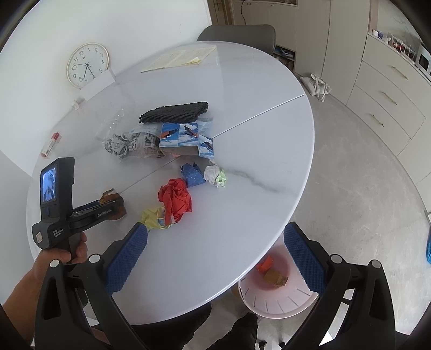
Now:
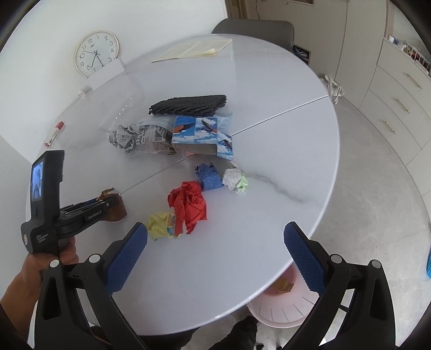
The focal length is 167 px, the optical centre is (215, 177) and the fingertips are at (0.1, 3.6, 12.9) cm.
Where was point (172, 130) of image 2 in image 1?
[159, 136]
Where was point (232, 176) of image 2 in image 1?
[212, 172]
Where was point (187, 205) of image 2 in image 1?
[173, 198]
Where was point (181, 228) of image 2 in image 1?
[169, 219]
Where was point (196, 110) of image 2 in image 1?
[180, 117]
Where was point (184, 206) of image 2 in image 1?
[171, 199]
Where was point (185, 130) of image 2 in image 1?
[170, 136]
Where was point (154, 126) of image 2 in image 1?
[144, 133]
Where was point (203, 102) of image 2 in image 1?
[187, 109]
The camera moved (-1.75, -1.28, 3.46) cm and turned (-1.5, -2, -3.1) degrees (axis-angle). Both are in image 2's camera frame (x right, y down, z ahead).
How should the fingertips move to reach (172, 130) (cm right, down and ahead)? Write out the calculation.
Match in image 1: (159, 136)
Lens distortion: small
Corrected for the turn = (159, 136) rotated by (1.5, 2, 3.1) degrees = (167, 129)
Disparity in x = 167 - 172 = -5 px, too small to triangulate
Depth by eye ≈ 28.3 cm
Right of the camera ≈ -7.6 cm
Down from the camera ≈ -8.4 cm
Offset = (right, down, depth) - fingertips = (-7.6, -8.4, 28.3) - (0.1, 3.6, 12.9) = (-7.7, -12.0, 15.4) cm
Is that point where the fingertips would close? no
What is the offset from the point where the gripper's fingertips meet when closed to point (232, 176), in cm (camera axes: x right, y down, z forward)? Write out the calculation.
Match in image 1: (212, 172)
Lens distortion: small
Corrected for the turn = (212, 172) rotated by (1.5, 2, 3.1) degrees = (218, 168)
Disparity in x = 218 - 232 = -14 px
Pixels from centre = 218 - 215 = 3 px
Depth = (focal length * move right - pixels from centre * move ahead) / disparity = (167 * (-1.75) - 3 * 3.46) / (-14) = (-292.25 - 10.38) / (-14) = -302.63 / (-14) = 21.6 cm
Right of the camera = (x - centre x) * depth / focal length = (232 - 215) * 21.6 / 167 = 2.2 cm
Down from the camera = (y - centre y) * depth / focal length = (176 - 177) * 21.6 / 167 = -0.1 cm
Offset = (right, down, depth) - fingertips = (2.2, -0.1, 21.6) - (0.1, 3.6, 12.9) = (2.1, -3.7, 8.7) cm
Is that point where the fingertips would close? no
